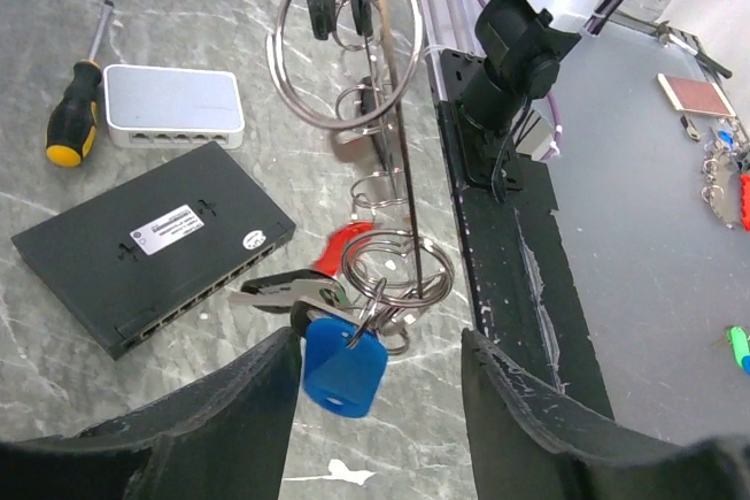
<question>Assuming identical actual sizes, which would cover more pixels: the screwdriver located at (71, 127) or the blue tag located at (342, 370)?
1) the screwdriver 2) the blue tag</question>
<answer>2</answer>
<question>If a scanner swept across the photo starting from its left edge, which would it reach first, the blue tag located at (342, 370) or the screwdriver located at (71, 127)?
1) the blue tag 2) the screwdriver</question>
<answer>2</answer>
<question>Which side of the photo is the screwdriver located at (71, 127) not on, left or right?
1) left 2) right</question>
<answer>2</answer>
